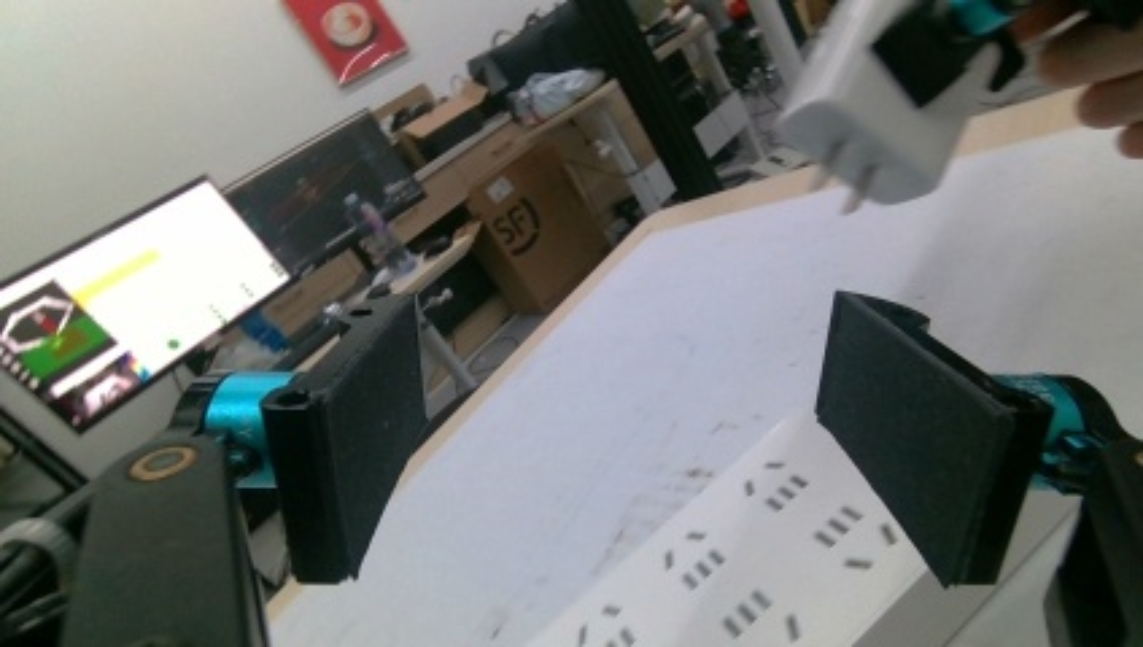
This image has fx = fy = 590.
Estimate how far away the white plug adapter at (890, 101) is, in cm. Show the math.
Real size ≈ 4.7 cm
Edge pixels: (809, 61), (959, 136)
Size in the image = √((959 − 809)² + (136 − 61)²) = 168 px
Distance from the camera = focal length × real size / size in the image = 590 × 4.7 / 168 = 16.5 cm
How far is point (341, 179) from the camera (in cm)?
179.1
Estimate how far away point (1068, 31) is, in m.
0.204
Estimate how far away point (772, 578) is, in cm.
19.3
